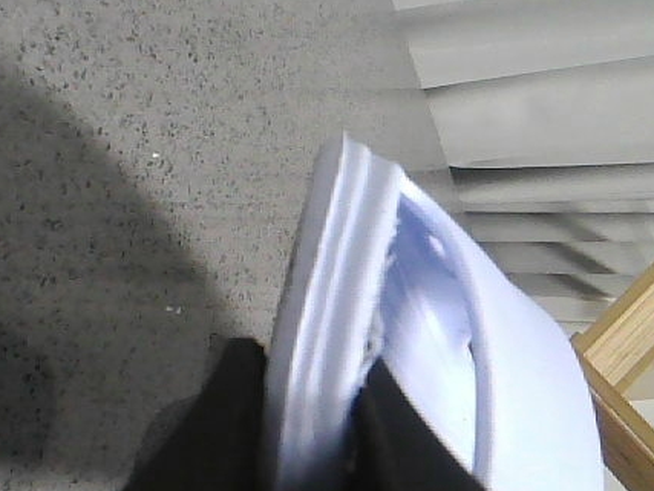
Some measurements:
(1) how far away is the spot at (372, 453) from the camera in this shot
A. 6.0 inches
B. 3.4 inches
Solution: B
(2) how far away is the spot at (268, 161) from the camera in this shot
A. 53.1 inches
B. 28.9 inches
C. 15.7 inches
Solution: C
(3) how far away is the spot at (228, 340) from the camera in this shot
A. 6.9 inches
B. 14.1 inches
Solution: B
